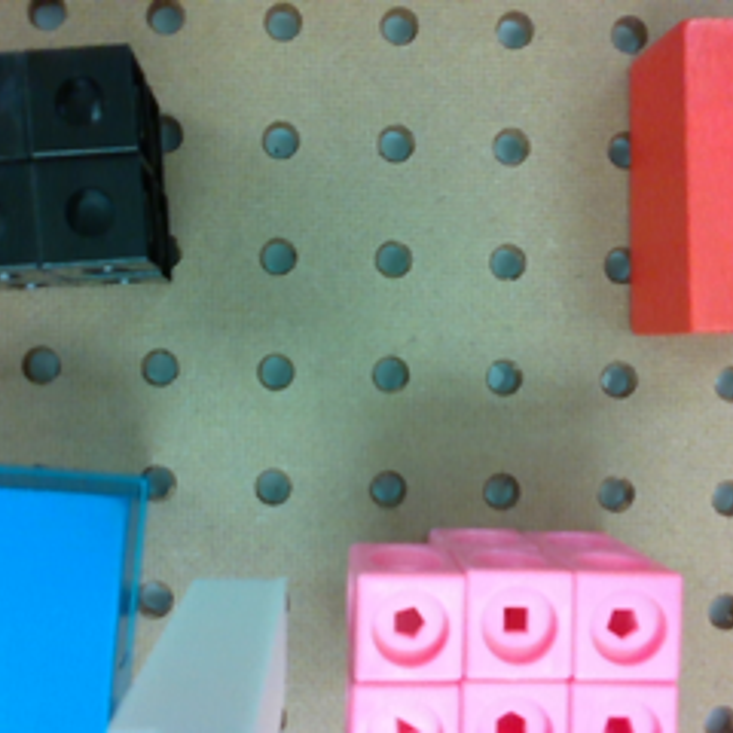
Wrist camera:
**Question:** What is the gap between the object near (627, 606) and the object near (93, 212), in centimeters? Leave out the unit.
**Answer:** 9

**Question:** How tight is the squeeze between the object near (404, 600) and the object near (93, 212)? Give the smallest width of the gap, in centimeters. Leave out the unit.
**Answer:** 6

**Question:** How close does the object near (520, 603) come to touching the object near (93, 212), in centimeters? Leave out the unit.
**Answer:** 8

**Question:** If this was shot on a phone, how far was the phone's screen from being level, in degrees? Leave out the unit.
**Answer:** 5

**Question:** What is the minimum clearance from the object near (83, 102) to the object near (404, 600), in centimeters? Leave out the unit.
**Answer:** 8

